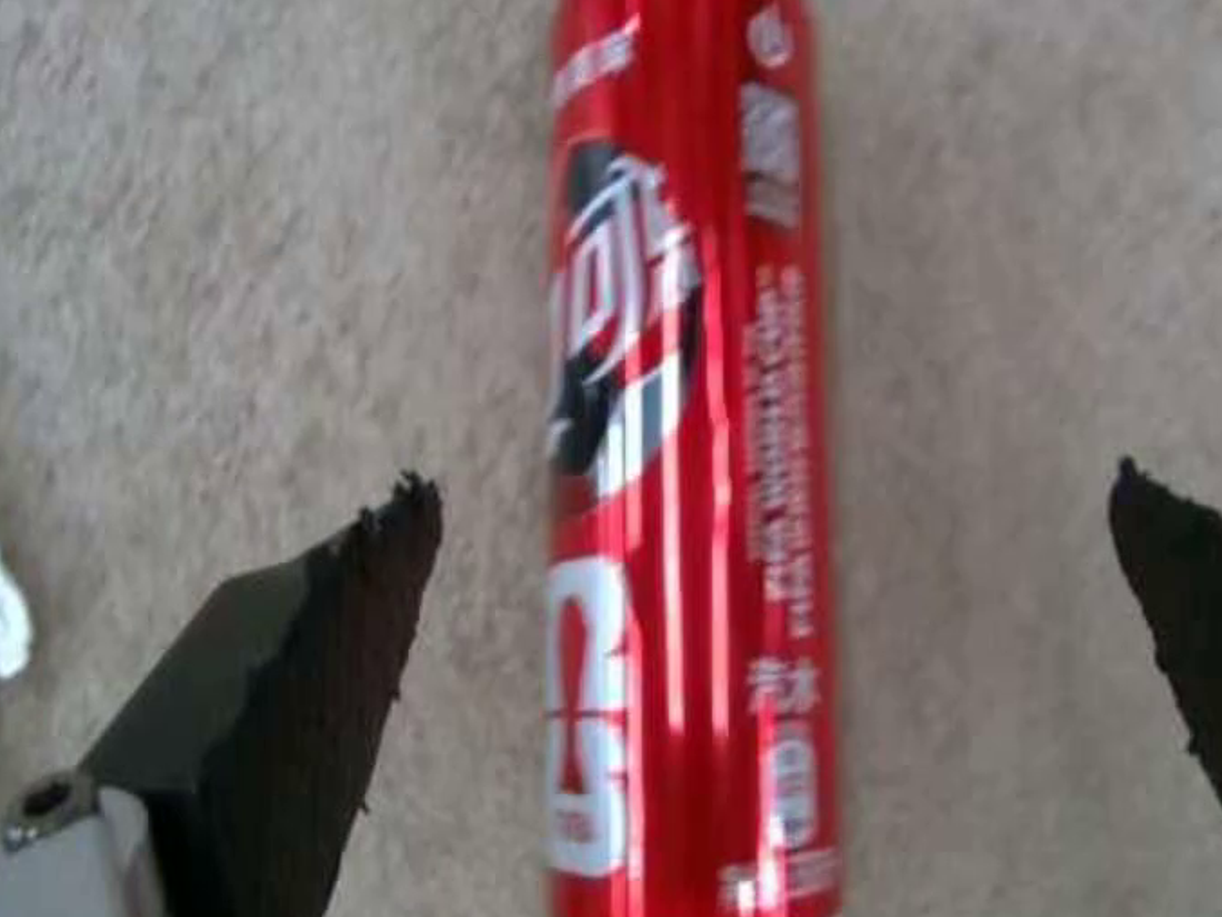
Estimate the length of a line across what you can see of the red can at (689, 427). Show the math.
Physical span ~ 5.2 cm
Edge pixels: (548, 427), (827, 427)
Span in the image = 827 - 548 = 279 px
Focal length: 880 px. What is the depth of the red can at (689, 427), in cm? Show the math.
Distance = focal length * physical span / span in the image = 880 * 5.2 / 279 = 16.4 cm
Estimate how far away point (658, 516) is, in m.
0.15
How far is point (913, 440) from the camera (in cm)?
20.3
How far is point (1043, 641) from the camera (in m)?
0.20
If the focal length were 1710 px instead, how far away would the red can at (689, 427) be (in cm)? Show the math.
Distance = focal length * physical span / span in the image = 1710 * 5.2 / 279 = 31.9 cm
